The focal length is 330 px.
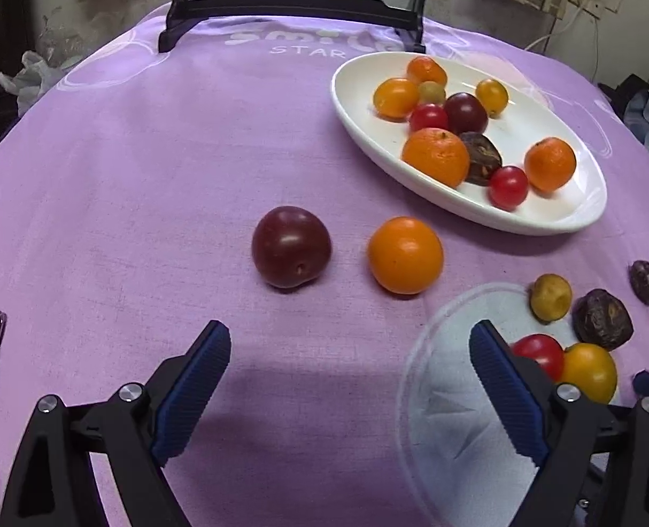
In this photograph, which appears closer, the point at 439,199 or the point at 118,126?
the point at 439,199

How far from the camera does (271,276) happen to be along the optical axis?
150mm

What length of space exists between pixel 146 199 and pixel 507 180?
0.234 metres

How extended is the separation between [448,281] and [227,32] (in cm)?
43.2

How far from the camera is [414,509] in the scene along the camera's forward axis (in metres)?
0.109

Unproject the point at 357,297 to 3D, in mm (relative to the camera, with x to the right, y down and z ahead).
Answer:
(17, 17, 167)

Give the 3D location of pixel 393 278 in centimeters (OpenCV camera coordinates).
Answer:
(3.2, 0.7, 15.3)

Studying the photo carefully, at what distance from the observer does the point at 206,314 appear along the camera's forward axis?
0.153 m

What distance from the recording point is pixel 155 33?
0.342m

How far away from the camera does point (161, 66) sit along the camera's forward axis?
286 millimetres

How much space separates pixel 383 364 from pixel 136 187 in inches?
7.35

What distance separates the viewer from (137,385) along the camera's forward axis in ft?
0.249

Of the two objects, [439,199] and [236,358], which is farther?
[439,199]

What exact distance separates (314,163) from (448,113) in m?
0.114

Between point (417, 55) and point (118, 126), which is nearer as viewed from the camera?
point (118, 126)

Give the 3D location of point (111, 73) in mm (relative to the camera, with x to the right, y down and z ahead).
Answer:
(-251, -209, 272)

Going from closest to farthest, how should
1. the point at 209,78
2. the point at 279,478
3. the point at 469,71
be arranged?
the point at 279,478 < the point at 209,78 < the point at 469,71

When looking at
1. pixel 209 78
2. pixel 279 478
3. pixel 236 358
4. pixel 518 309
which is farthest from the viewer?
pixel 209 78

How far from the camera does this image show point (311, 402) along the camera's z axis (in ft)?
0.445

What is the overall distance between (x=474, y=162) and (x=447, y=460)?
183 millimetres

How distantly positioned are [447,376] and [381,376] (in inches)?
1.30

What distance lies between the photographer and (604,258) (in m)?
0.198

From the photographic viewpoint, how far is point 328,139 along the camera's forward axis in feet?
0.773
